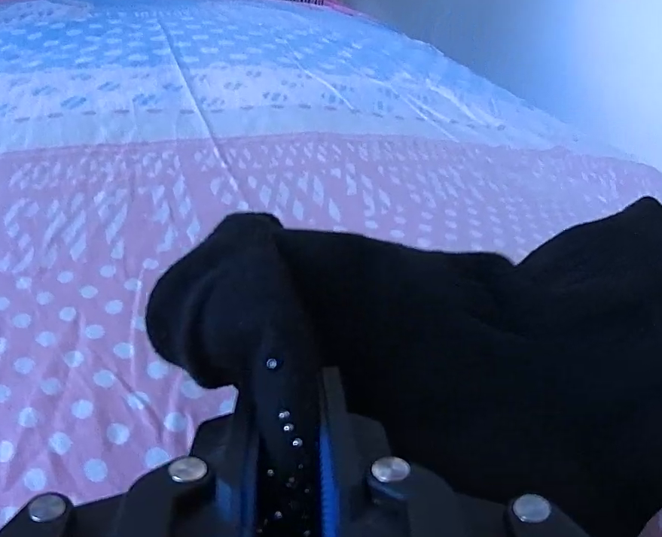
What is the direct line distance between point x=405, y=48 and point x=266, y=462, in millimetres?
Approximately 1102 mm.
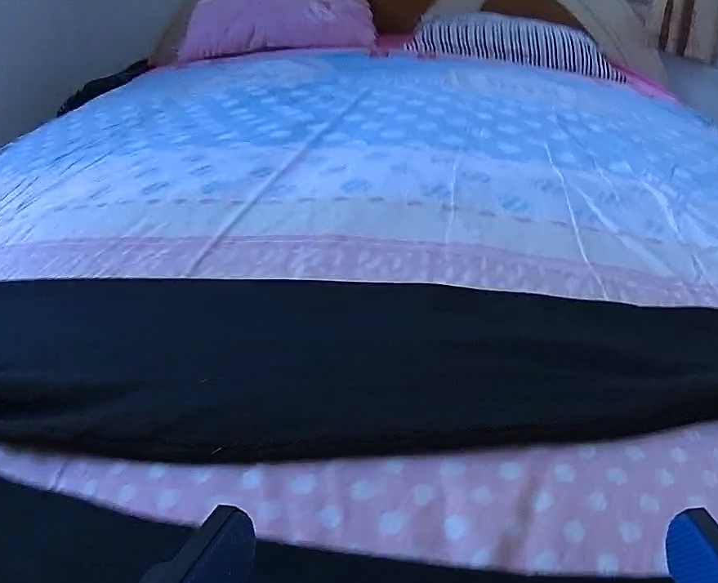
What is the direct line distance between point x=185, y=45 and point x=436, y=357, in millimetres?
Approximately 1477 mm.
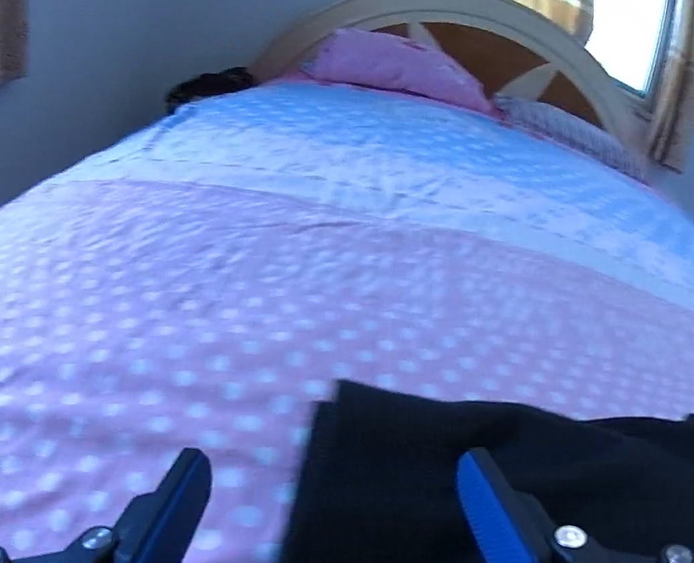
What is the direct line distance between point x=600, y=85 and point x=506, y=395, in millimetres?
Approximately 1926 mm.
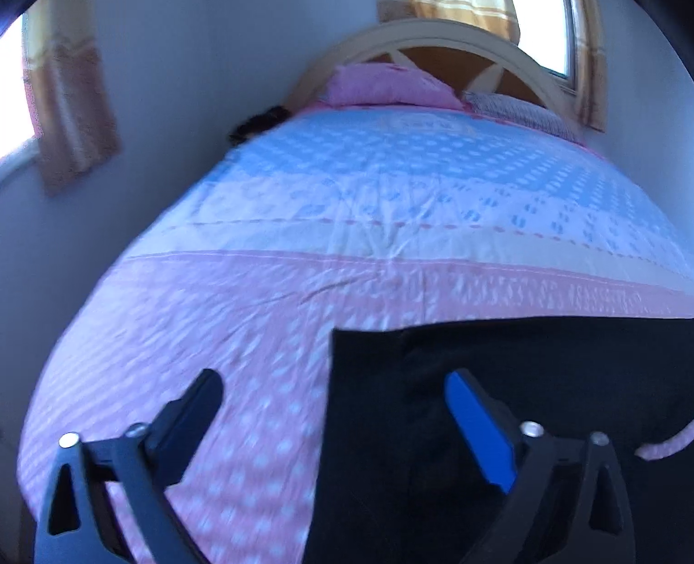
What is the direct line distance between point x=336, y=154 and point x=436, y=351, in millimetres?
Approximately 485 mm.
